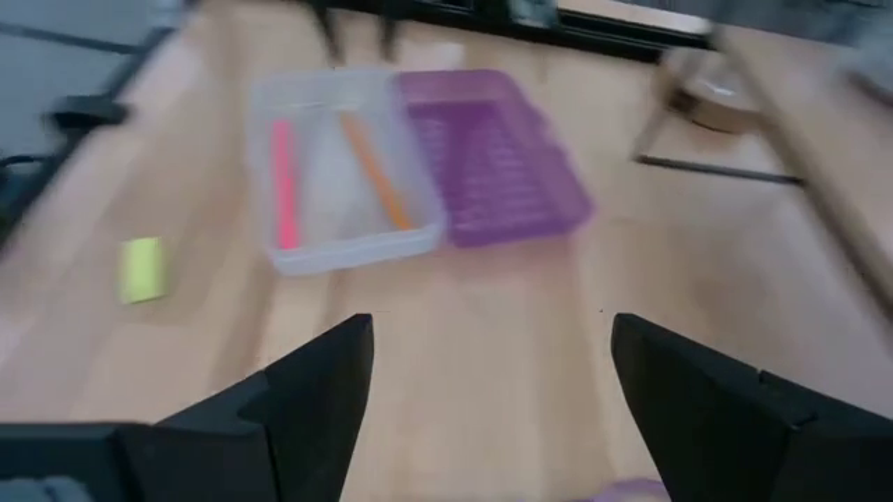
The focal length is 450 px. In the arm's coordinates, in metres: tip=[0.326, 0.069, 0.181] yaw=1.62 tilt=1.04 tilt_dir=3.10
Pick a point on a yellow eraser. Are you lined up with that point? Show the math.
Yellow eraser: at (141, 253)
Where the gripper would land if lowered straight down: (421, 489)
Gap right in the picture ≈ -0.202 m
Gap up in the picture ≈ 0.140 m
Picture right, in the arm's axes = (cos(yaw), sin(yaw)) = (cos(1.62), sin(1.62)) = (-0.049, 0.999)
Picture up, in the arm's axes = (-sin(yaw), cos(yaw)) = (-0.999, -0.049)
Move = gap right × picture right + gap up × picture up = -0.202 × (-0.049, 0.999) + 0.140 × (-0.999, -0.049) = (-0.130, -0.209) m
New position = tip + move = (0.326, 0.069) + (-0.130, -0.209) = (0.196, -0.140) m
Length of the move = √((-0.130)² + (-0.209)²) = 0.246 m
Lined up (within 0.02 m)? 0.246 ≥ 0.02, so no
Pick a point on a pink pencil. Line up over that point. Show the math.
Pink pencil: at (283, 145)
Where the gripper would land if lowered straight down: (421, 489)
Gap right in the picture ≈ -0.134 m
Gap up in the picture ≈ 0.271 m
Picture right, in the arm's axes = (cos(yaw), sin(yaw)) = (cos(1.62), sin(1.62)) = (-0.049, 0.999)
Picture up, in the arm's axes = (-sin(yaw), cos(yaw)) = (-0.999, -0.049)
Move = gap right × picture right + gap up × picture up = -0.134 × (-0.049, 0.999) + 0.271 × (-0.999, -0.049) = (-0.264, -0.147) m
New position = tip + move = (0.326, 0.069) + (-0.264, -0.147) = (0.062, -0.078) m
Length of the move = √((-0.264)² + (-0.147)²) = 0.302 m
Lined up to begin with (within 0.02 m)? 0.302 ≥ 0.02, so no
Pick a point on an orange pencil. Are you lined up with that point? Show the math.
Orange pencil: at (352, 126)
Where the gripper would land if lowered straight down: (421, 489)
Gap right in the picture ≈ -0.079 m
Gap up in the picture ≈ 0.308 m
Picture right, in the arm's axes = (cos(yaw), sin(yaw)) = (cos(1.62), sin(1.62)) = (-0.049, 0.999)
Picture up, in the arm's axes = (-sin(yaw), cos(yaw)) = (-0.999, -0.049)
Move = gap right × picture right + gap up × picture up = -0.079 × (-0.049, 0.999) + 0.308 × (-0.999, -0.049) = (-0.304, -0.094) m
New position = tip + move = (0.326, 0.069) + (-0.304, -0.094) = (0.022, -0.025) m
Length of the move = √((-0.304)² + (-0.094)²) = 0.318 m
Lined up (within 0.02 m)? 0.318 ≥ 0.02, so no
